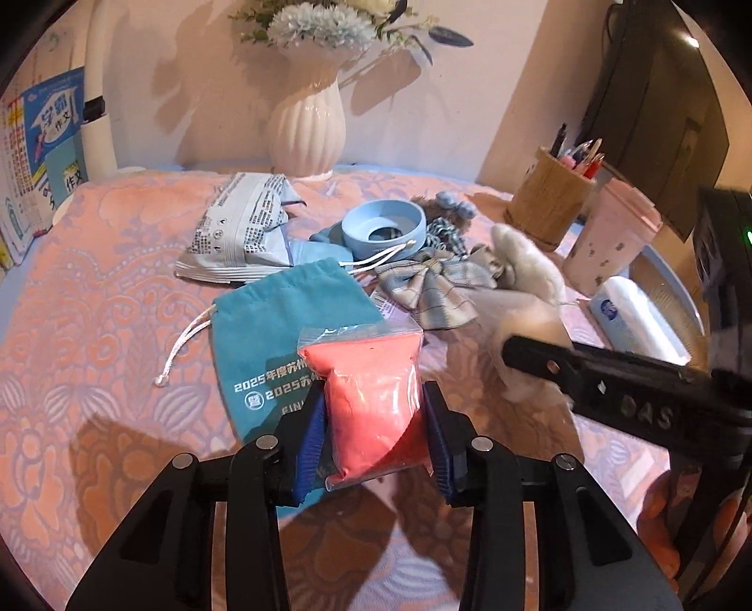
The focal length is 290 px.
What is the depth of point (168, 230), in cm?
20.1
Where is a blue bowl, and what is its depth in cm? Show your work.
Position in the image: (377, 225)
Opposite edges: (342, 230), (426, 229)
Apparent size = √((426 - 342)² + (230 - 229)²) = 84 px
Physical size ≈ 6.5 cm
Distance from the camera = focal length × physical size / apparent size = 290 × 6.5 / 84 = 22.4 cm
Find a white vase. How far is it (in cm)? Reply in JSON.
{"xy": [306, 124], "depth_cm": 24.7}
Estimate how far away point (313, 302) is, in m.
0.16
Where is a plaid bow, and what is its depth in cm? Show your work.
Position in the image: (421, 283)
Opposite edges: (411, 258), (474, 317)
Apparent size = √((474 - 411)² + (317 - 258)²) = 86 px
Physical size ≈ 5.5 cm
Distance from the camera = focal length × physical size / apparent size = 290 × 5.5 / 86 = 18.5 cm
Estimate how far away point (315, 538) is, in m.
0.10
